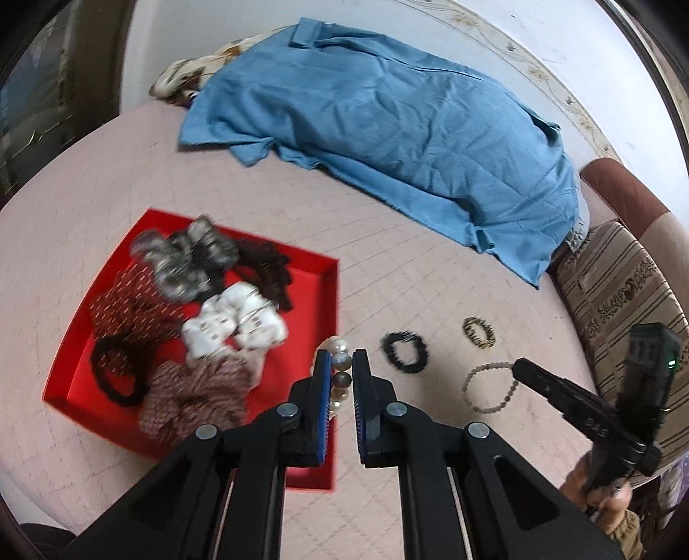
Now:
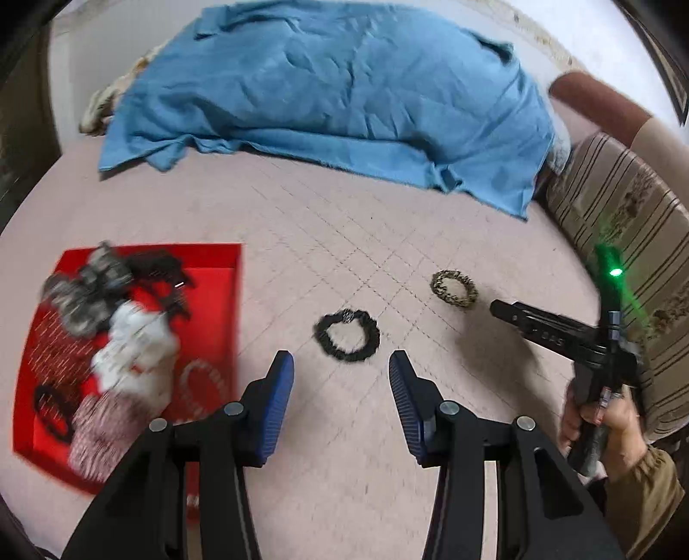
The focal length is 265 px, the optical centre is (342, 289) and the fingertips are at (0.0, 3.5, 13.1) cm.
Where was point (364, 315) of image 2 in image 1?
[418, 339]
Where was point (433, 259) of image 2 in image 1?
[466, 306]
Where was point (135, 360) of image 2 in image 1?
[234, 337]
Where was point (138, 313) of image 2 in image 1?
[257, 296]
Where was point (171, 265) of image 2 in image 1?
[281, 260]
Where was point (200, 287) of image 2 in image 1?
[291, 285]
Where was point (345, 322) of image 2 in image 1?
[404, 342]
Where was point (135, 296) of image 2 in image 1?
[227, 276]
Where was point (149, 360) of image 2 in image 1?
[255, 340]
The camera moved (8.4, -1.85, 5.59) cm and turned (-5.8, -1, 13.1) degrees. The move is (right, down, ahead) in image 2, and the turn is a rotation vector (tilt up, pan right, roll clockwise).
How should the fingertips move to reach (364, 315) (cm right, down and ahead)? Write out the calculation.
Match in image 1: (418, 339)
Lens distortion: too large to triangulate
Depth ≈ 25.6 cm
Right of the camera = (x − centre x) × depth ÷ focal length = (364 − 342) × 25.6 ÷ 265 = 2.1 cm
Down from the camera = (y − centre y) × depth ÷ focal length = (315 − 289) × 25.6 ÷ 265 = 2.5 cm
Offset = (right, down, depth) − fingertips = (2.1, 2.5, 25.6) − (0.0, 3.5, 13.1) = (2.1, -1.0, 12.5) cm
Between the fingers? no
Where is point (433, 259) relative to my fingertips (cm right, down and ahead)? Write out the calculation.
Match in image 1: (466, 306)
Lens distortion: too large to triangulate
Depth ≈ 33.2 cm
Right of the camera ≈ 12.0 cm
Down from the camera ≈ -3.9 cm
Offset = (right, down, depth) − fingertips = (12.0, -3.9, 33.2) − (0.0, 3.5, 13.1) = (12.0, -7.4, 20.1) cm
Between the fingers? no
